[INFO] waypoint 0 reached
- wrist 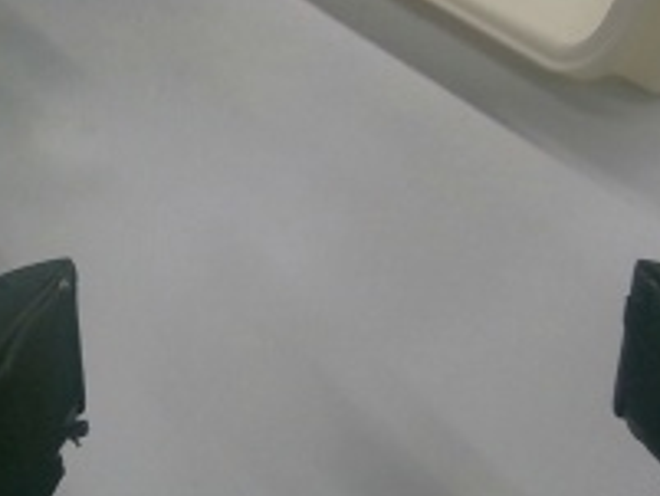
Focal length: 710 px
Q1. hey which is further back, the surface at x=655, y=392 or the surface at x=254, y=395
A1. The more distant is the surface at x=254, y=395.

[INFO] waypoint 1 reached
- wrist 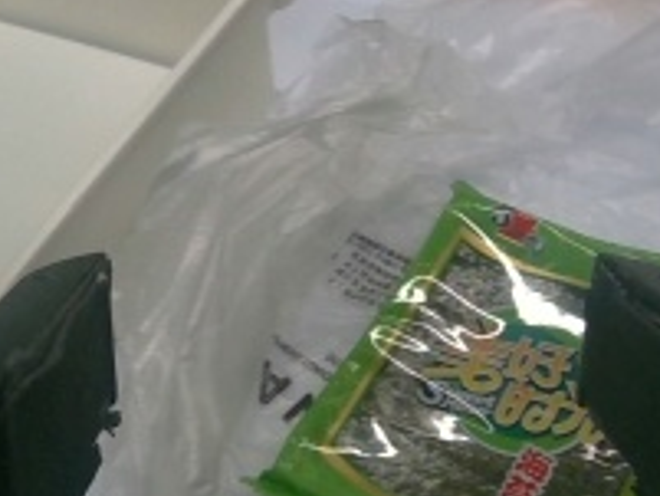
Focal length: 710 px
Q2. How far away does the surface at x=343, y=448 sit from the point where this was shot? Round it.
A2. The depth is 22 centimetres.

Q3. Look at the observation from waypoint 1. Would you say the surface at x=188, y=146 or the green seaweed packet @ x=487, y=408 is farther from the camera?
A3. The green seaweed packet @ x=487, y=408, I'd say.

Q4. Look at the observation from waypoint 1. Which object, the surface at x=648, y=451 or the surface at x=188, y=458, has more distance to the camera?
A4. The surface at x=188, y=458 is farther.

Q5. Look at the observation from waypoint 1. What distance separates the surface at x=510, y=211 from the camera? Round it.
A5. I'd estimate 26 centimetres.

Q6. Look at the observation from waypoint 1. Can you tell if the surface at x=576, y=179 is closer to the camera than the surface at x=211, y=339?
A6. No.

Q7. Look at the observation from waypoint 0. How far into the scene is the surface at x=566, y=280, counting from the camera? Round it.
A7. Close to 19 centimetres.

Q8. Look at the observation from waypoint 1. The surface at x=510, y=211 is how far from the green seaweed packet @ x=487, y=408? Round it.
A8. The distance is about 7 centimetres.

